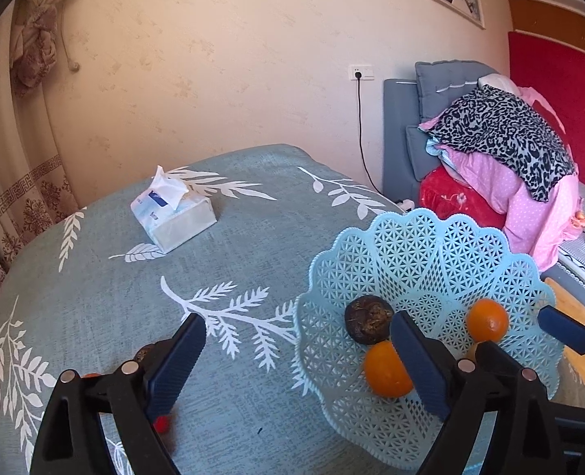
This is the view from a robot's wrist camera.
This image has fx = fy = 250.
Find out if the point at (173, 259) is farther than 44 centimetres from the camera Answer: no
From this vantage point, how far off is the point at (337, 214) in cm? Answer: around 33.3 centimetres
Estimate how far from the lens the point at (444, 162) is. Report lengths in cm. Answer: around 115.9 centimetres
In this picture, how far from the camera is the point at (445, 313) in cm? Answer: around 19.0 centimetres
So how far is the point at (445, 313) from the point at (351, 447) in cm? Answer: around 14.1 centimetres
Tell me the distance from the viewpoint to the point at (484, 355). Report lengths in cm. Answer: around 9.4 centimetres
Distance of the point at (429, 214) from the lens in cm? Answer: around 21.6 centimetres
